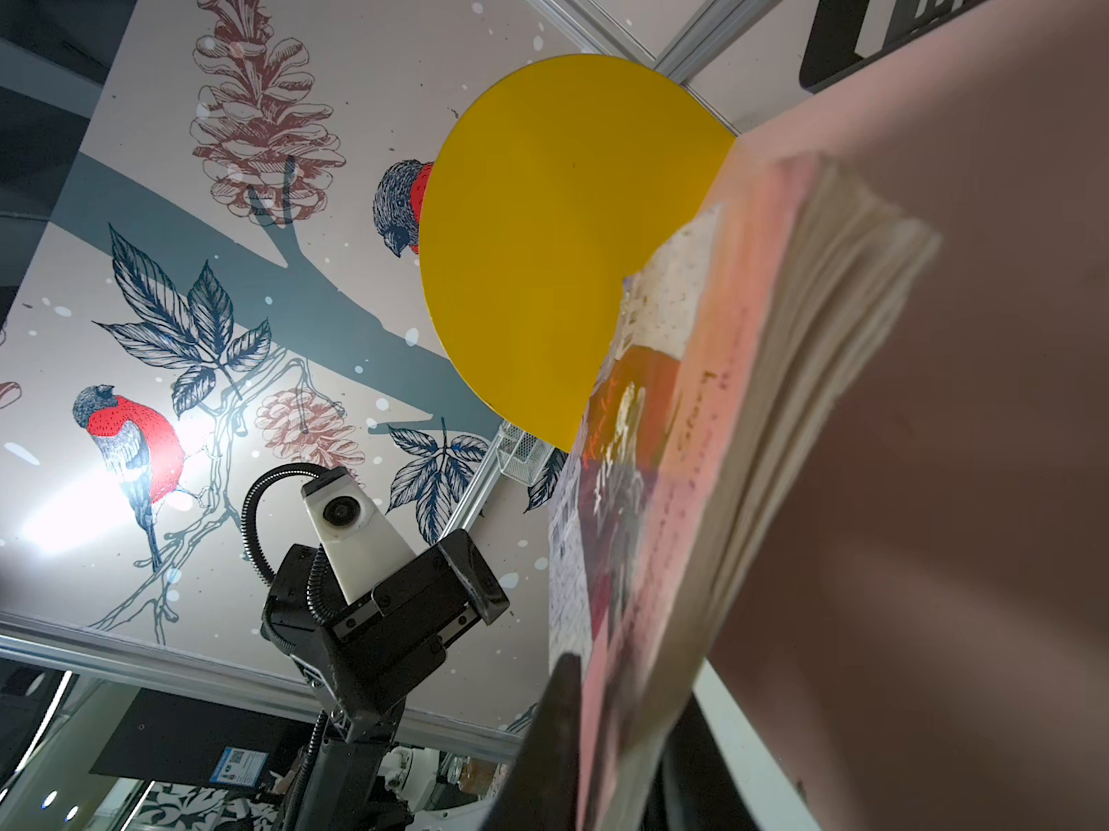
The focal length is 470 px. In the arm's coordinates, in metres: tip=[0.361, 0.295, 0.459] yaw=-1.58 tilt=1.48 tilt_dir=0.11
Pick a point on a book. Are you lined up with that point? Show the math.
Book: pixel (663, 549)
Where the gripper would land if lowered straight down: (612, 675)
Gap right in the image ≈ 0.025 m
Gap up in the image ≈ 0.010 m
Image right, in the arm's axes = (cos(yaw), sin(yaw)) = (cos(-1.58), sin(-1.58)) = (-0.009, -1.000)
Image up, in the arm's axes = (-sin(yaw), cos(yaw)) = (1.000, -0.009)
Move = gap right * image right + gap up * image up = 0.025 * (-0.009, -1.000) + 0.010 * (1.000, -0.009) = (0.010, -0.025) m
Goal = tip + move = (0.361, 0.295) + (0.010, -0.025) = (0.371, 0.270) m
Length of the move = sqrt(0.010^2 + (-0.025)^2) = 0.027 m
Lined up (within 0.02 m)? 0.027 >= 0.02, so no
